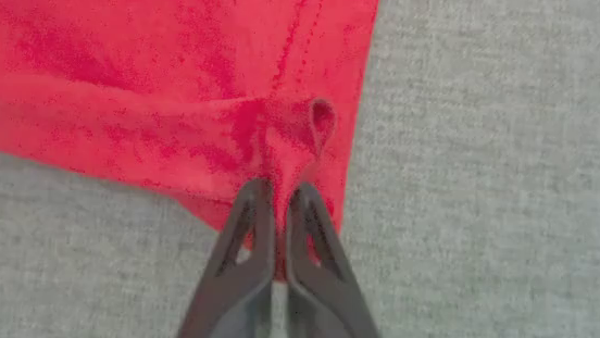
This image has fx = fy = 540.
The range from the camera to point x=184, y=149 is 4.7 in.
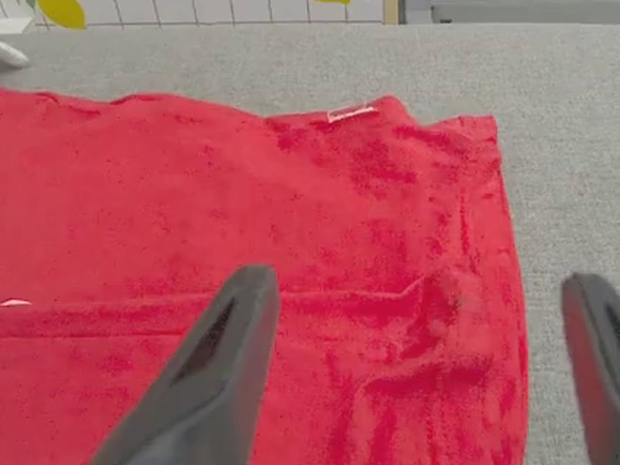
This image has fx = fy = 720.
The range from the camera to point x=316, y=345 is 9.6 in.
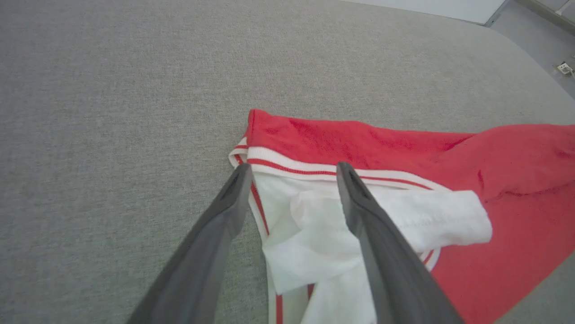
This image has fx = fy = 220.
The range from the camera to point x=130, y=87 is 6.5 in.
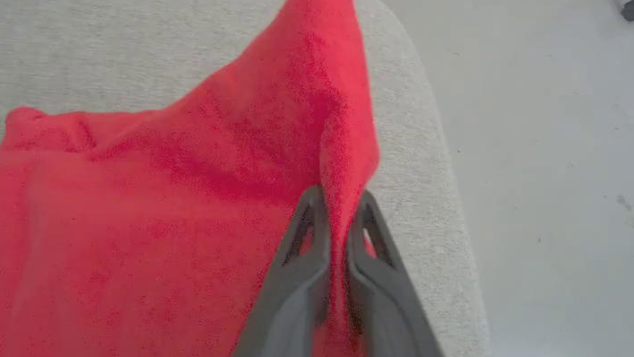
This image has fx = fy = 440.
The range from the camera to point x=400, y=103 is 13.0 in.
